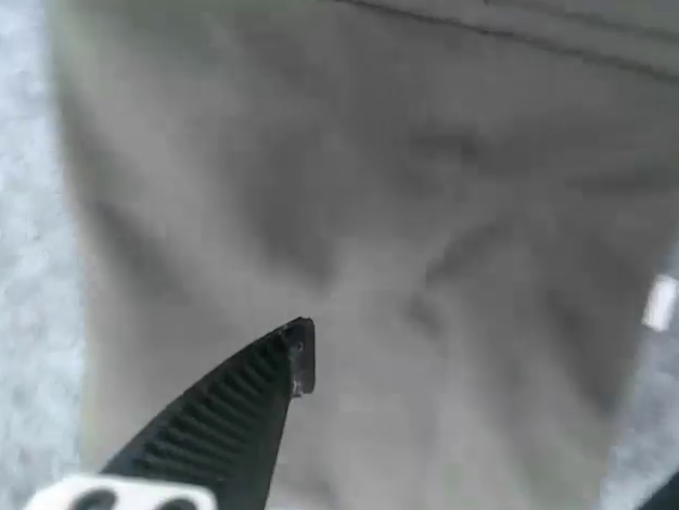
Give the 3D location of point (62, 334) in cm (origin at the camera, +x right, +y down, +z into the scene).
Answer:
(-9.9, 2.8, 17.7)

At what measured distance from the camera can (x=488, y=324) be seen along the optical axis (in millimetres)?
159

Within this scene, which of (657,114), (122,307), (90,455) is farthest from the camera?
(90,455)

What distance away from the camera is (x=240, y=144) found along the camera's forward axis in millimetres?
149

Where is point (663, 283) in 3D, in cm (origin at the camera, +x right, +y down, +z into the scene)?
(9.9, 0.9, 14.8)

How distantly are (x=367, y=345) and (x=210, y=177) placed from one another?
0.075 metres

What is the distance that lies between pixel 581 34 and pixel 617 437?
0.432 feet

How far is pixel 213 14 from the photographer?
0.456 feet

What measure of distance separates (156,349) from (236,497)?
10.9 centimetres

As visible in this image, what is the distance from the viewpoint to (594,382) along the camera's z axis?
0.530 ft

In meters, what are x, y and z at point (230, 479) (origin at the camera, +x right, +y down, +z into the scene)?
(-0.018, 0.037, 0.082)

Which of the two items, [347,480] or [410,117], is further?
[347,480]

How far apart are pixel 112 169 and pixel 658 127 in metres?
0.162

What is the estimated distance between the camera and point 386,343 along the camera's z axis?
0.165 m

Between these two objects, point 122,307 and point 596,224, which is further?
point 122,307

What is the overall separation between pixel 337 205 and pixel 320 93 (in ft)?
0.109

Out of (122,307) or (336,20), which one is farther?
(122,307)

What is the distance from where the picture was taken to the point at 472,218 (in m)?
0.149

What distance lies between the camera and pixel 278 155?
0.149 metres

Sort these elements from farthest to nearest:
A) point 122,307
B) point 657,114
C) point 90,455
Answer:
1. point 90,455
2. point 122,307
3. point 657,114

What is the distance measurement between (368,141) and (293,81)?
0.027 meters

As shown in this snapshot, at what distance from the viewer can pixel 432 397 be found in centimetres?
17.0

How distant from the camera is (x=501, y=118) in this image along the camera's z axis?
0.139 meters
